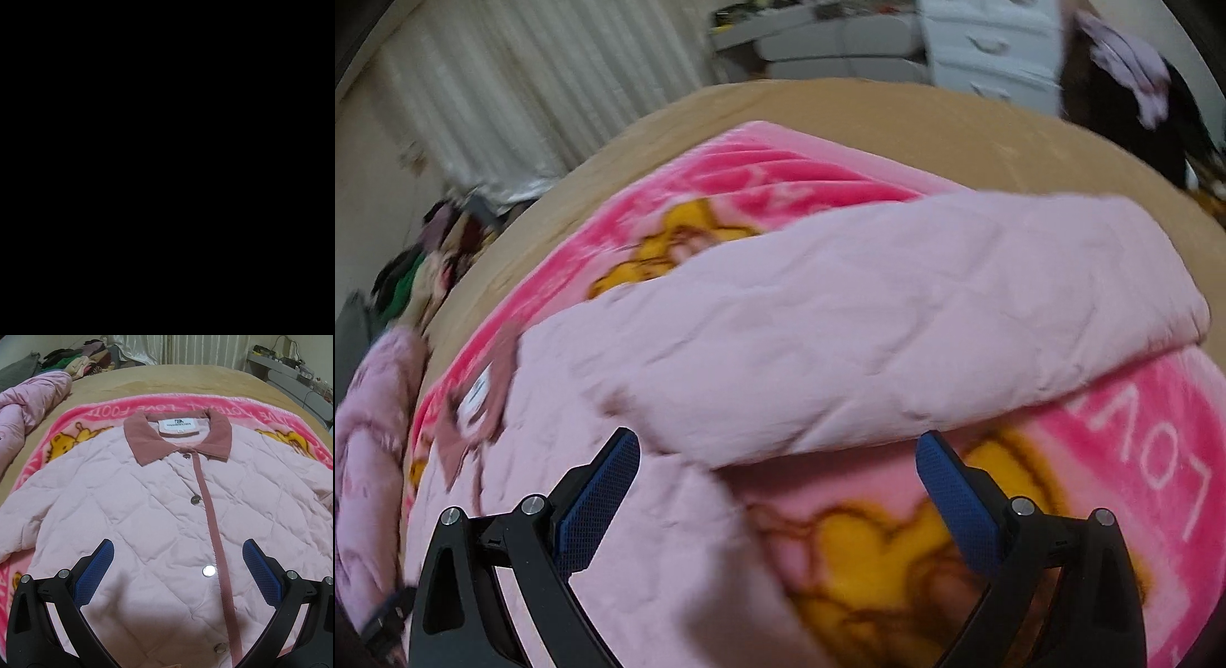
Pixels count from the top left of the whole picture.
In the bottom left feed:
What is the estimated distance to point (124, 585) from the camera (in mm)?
158

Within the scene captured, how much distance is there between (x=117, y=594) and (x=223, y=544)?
14.0 centimetres

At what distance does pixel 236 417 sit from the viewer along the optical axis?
39.3 centimetres

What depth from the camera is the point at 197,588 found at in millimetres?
154

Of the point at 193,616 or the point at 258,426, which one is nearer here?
the point at 193,616

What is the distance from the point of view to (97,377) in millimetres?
912

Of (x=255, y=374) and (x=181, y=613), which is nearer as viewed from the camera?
(x=181, y=613)

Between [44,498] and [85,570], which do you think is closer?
[85,570]

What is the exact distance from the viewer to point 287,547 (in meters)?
0.167

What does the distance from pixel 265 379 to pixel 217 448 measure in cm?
248.7

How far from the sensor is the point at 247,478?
9.44 inches

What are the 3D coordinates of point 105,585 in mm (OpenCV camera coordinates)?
(-74, 99, 158)

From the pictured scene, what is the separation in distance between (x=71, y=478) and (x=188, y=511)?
0.707 ft

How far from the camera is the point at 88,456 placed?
0.276 metres

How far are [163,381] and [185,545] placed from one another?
0.799 metres

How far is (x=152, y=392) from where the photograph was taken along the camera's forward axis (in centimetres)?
54.1

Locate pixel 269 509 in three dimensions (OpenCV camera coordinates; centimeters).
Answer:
(15.6, 1.3, 20.4)
